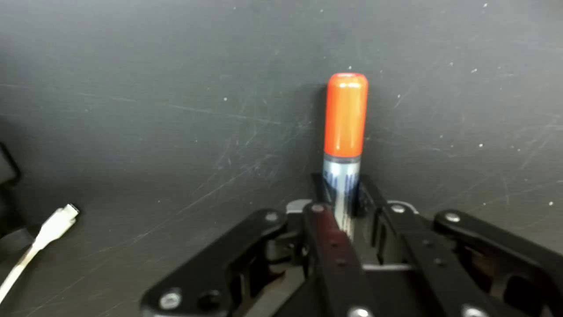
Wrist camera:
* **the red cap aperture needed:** 1.8cm
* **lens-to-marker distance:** 15.1cm
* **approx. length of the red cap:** 3.8cm
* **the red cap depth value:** 14.6cm
